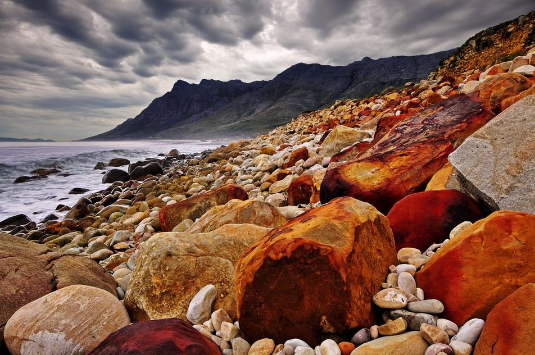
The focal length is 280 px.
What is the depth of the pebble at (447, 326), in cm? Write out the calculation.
Opposite edges: (437, 319), (456, 334)
Real size ≈ 12.7 cm
Size in the image = √((456 - 437)² + (334 - 319)²) = 24 px
Depth = focal length × real size / size in the image = 280 × 12.7 / 24 = 148.2 cm
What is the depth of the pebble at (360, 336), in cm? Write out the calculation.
Opposite edges: (351, 341), (370, 332)
Real size ≈ 11.7 cm
Size in the image = √((370 - 351)² + (341 - 332)²) = 21 px
Depth = focal length × real size / size in the image = 280 × 11.7 / 21 = 156.0 cm
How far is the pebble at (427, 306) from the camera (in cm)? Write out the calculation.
Opposite edges: (406, 306), (444, 306)
Real size ≈ 20.8 cm
Size in the image = 444 - 406 = 38 px
Depth = focal length × real size / size in the image = 280 × 20.8 / 38 = 153.3 cm
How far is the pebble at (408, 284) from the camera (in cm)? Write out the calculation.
Opposite edges: (406, 272), (406, 294)
Real size ≈ 13.6 cm
Size in the image = 294 - 272 = 22 px
Depth = focal length × real size / size in the image = 280 × 13.6 / 22 = 173.1 cm
